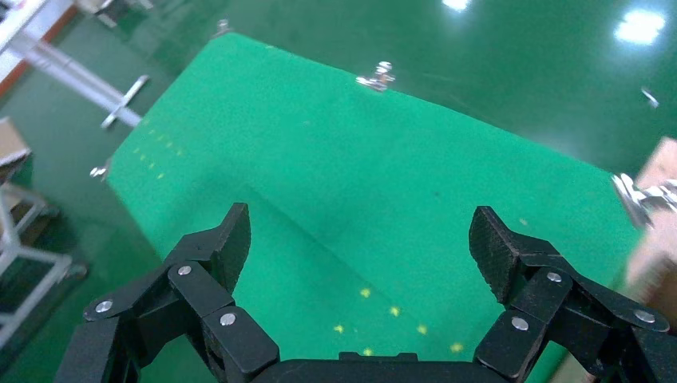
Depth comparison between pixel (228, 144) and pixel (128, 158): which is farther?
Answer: pixel (128, 158)
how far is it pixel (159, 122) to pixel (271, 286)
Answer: 0.777 metres
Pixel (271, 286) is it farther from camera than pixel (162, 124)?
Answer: no
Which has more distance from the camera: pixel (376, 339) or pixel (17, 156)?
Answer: pixel (17, 156)
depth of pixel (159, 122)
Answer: 1.125 metres
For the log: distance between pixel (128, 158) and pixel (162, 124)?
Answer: 0.159 metres
